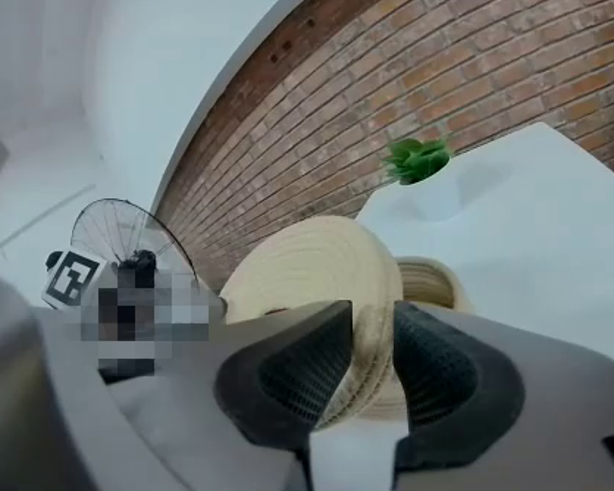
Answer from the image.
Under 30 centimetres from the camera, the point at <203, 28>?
no
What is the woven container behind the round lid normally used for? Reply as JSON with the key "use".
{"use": "storing or holding things"}
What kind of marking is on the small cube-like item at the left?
A black-and-white square code marker
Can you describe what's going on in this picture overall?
A black two-fingered gripper is at a round, cream-coloured woven lid, with a matching woven container just behind it. A green plant sits on a white surface nearby, and a brick wall curves across the background because of the wide-angle view. On the left there is a wire-ringed object and a black-and-white square marker.
